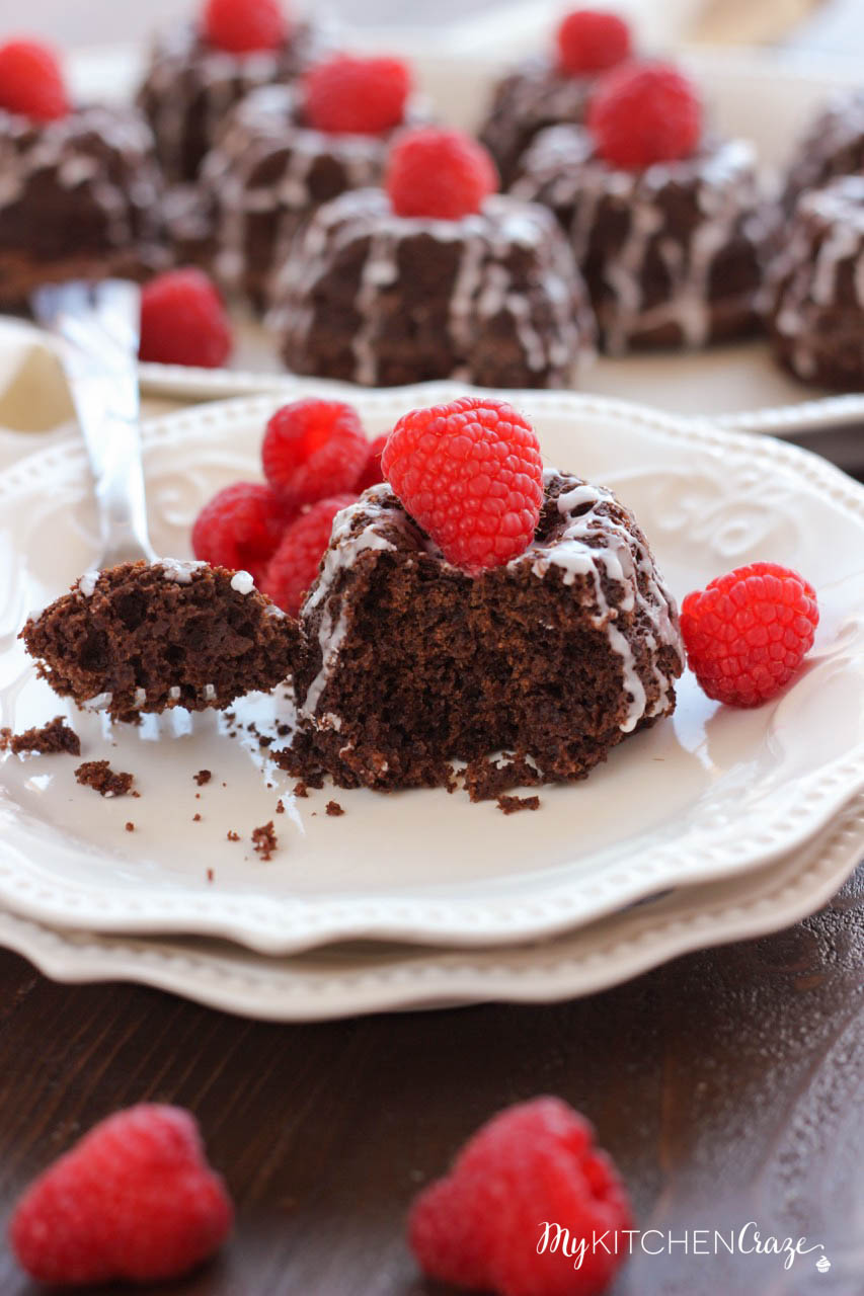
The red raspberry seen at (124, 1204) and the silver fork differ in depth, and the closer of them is the red raspberry.
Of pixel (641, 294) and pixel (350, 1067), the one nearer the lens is pixel (350, 1067).
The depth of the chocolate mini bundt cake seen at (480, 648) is 320 mm.
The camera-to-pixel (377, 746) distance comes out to 320 mm.
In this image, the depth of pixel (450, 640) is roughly 320 mm.
